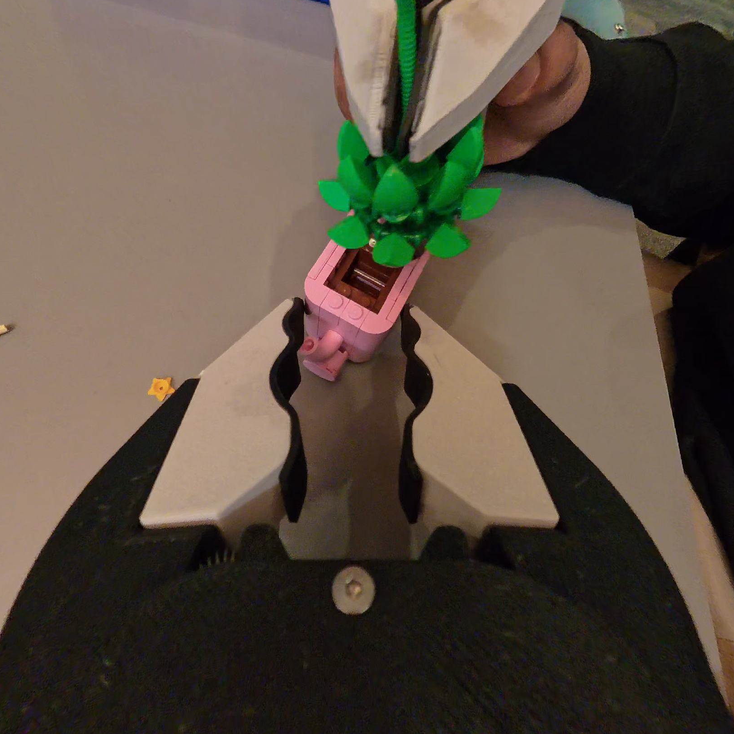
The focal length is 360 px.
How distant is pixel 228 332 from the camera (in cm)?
16.6

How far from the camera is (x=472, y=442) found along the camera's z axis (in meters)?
0.079

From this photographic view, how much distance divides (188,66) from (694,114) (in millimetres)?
314

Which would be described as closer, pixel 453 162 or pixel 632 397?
pixel 453 162

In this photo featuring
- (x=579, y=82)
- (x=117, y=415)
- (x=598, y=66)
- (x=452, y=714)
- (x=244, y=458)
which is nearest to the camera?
(x=452, y=714)

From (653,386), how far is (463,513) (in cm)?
19.7

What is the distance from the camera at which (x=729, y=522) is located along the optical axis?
0.194m

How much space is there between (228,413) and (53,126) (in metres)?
0.216

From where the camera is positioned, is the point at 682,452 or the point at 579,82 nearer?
the point at 579,82

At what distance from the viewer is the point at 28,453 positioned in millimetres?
135

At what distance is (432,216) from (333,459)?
0.350 feet

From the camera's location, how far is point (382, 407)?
169mm

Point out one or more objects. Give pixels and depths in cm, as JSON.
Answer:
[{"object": "grey table", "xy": [90, 190], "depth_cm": 17.4}]

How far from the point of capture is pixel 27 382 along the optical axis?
0.142 metres

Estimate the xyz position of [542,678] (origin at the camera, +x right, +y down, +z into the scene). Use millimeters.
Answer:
(20, 36, 46)

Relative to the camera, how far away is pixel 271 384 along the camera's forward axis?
0.092 m

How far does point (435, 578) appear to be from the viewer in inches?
2.12

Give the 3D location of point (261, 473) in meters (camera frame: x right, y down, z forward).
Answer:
(-0.021, 0.020, 0.071)
